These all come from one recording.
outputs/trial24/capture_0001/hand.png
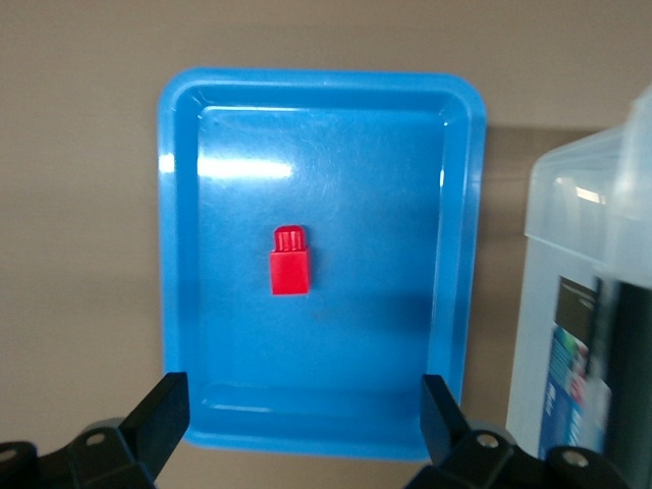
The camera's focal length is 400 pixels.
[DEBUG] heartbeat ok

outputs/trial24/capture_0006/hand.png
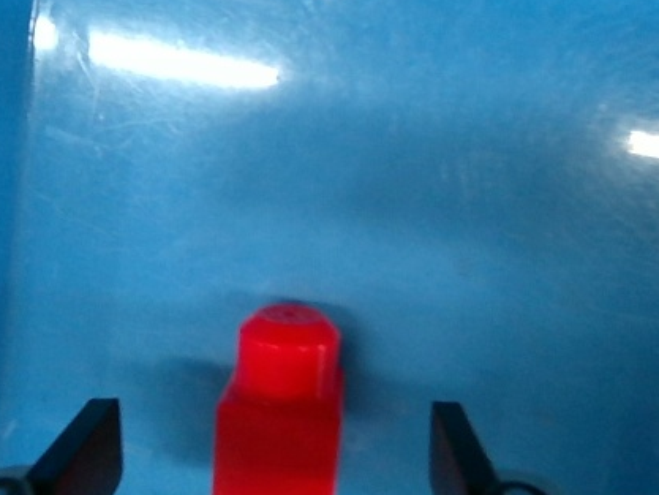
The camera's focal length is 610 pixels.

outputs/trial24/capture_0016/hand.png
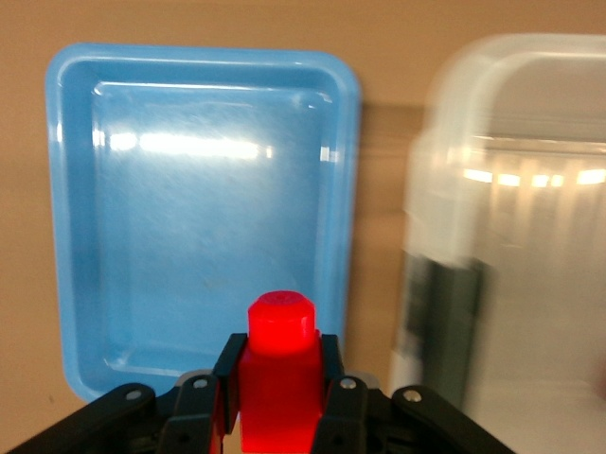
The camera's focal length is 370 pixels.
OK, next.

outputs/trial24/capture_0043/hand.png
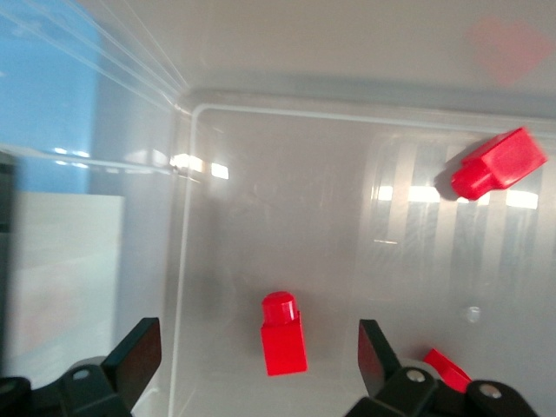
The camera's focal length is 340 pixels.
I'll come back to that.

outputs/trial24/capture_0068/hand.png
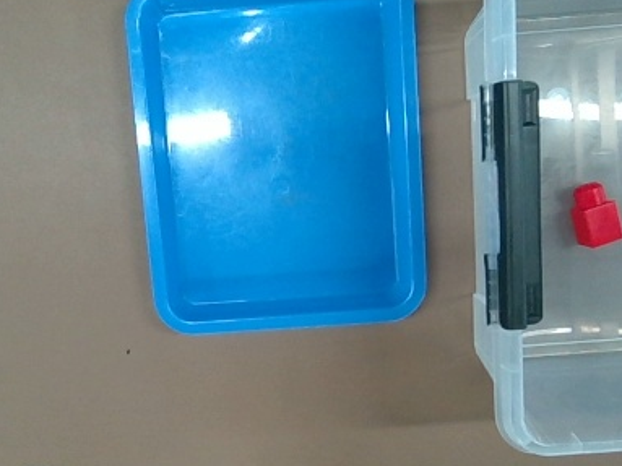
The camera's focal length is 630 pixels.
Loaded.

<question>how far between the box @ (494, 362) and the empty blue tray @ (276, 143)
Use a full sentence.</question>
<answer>The 3D distance between the box @ (494, 362) and the empty blue tray @ (276, 143) comes to 0.289 m.</answer>
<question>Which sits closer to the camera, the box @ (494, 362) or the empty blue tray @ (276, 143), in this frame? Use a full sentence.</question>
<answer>Of the box @ (494, 362) and the empty blue tray @ (276, 143), the lower depth value goes to the box.</answer>
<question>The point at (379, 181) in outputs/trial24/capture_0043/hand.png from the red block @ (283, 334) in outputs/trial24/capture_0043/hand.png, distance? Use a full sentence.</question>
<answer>Between the point at (379, 181) in outputs/trial24/capture_0043/hand.png and the red block @ (283, 334) in outputs/trial24/capture_0043/hand.png, the distance is 0.144 m.</answer>
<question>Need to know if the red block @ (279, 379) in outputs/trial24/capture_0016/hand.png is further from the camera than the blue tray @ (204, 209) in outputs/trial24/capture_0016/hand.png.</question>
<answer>no</answer>
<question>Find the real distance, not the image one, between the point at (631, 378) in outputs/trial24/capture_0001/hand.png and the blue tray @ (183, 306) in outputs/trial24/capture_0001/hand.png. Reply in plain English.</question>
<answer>Straight-line distance, the point at (631, 378) in outputs/trial24/capture_0001/hand.png to the blue tray @ (183, 306) in outputs/trial24/capture_0001/hand.png: 0.321 m.</answer>
